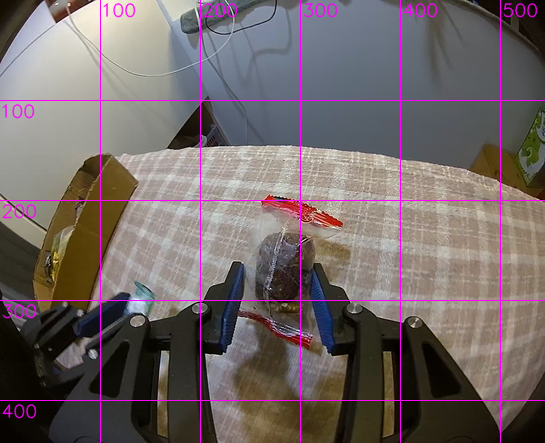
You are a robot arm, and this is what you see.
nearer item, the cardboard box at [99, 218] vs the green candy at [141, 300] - The green candy.
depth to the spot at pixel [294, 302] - 110 mm.
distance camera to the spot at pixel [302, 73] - 481 mm.
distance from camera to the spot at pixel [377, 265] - 133 mm.
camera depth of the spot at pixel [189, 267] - 172 mm.
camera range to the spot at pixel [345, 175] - 175 mm.
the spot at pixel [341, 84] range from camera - 473 mm.
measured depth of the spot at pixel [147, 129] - 454 mm.
